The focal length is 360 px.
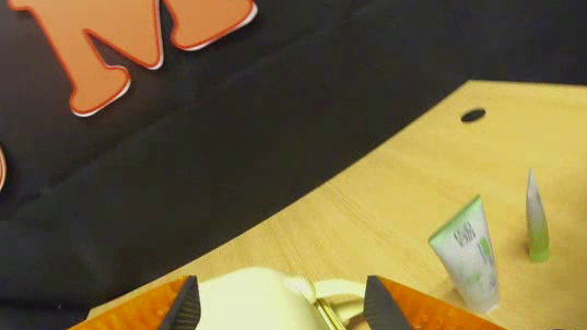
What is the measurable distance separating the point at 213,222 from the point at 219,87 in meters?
0.34

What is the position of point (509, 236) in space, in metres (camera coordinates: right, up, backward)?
(0.321, -0.129, -0.441)

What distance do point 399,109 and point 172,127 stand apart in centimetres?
49.5

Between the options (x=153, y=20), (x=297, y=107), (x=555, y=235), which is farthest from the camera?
(x=297, y=107)

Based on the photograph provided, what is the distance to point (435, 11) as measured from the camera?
2.241 ft

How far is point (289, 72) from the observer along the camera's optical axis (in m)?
0.65

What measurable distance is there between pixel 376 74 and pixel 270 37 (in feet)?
0.81

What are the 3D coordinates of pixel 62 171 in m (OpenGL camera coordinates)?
(-0.467, -0.025, -0.602)

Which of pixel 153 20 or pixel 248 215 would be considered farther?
pixel 248 215

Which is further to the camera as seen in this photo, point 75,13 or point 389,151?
point 389,151

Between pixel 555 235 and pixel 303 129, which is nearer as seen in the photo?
pixel 555 235

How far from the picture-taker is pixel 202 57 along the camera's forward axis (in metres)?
0.59

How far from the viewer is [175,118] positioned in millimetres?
628

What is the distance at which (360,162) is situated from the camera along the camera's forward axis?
2.750 ft

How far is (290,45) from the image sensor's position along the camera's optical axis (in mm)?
629

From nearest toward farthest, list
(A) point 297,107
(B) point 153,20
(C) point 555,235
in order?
(C) point 555,235
(B) point 153,20
(A) point 297,107

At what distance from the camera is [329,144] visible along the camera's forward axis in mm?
755

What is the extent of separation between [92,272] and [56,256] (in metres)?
0.10

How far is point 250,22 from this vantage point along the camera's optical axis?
589 millimetres

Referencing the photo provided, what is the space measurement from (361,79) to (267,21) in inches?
9.47

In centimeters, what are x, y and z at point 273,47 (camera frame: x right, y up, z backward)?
(-3.6, 25.0, -62.3)

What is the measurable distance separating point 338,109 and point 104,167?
500 millimetres

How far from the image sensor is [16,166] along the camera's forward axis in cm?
57.3
